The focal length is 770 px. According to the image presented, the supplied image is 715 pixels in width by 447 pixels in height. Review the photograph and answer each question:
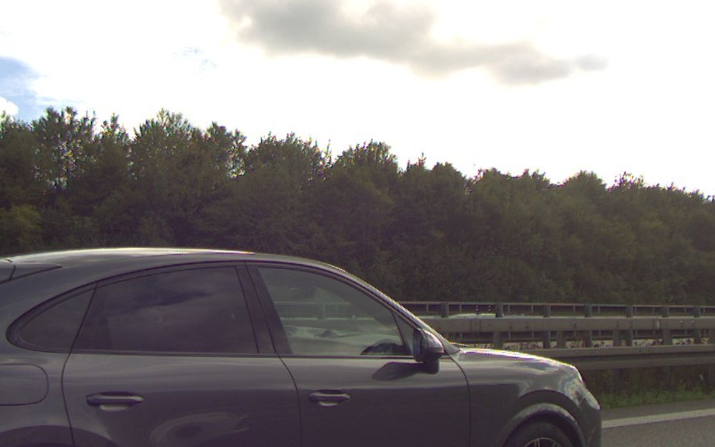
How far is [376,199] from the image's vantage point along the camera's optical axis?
76.4 metres

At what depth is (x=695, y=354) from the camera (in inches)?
518

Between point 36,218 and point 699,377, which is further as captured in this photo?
point 36,218

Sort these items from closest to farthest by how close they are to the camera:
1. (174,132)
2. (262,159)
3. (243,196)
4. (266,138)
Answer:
(262,159) < (243,196) < (174,132) < (266,138)

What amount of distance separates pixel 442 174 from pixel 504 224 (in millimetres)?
9221

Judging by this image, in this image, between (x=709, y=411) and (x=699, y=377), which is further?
(x=699, y=377)

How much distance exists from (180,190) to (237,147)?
13.1 metres

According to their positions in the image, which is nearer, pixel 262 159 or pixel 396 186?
pixel 262 159

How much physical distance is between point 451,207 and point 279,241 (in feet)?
67.9

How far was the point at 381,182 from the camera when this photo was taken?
77.5 metres

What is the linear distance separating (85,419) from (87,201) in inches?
2581

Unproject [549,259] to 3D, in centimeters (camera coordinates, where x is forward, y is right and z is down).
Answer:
(8342, 1914, 366)

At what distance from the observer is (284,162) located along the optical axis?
248 feet

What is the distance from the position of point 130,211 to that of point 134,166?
7900 millimetres

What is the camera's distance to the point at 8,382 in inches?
103

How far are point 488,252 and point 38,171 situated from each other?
142ft

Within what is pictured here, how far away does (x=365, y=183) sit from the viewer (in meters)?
72.8

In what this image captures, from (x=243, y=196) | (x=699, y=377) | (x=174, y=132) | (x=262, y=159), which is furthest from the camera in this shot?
(x=174, y=132)

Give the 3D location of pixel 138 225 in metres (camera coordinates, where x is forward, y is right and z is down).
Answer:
(58.29, -17.15, 0.10)

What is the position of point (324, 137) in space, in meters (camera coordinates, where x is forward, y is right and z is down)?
(81.36, -3.74, -8.62)

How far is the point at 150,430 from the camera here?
291cm

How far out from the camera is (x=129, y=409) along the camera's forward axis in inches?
111

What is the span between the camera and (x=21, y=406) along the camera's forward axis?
2.67 m
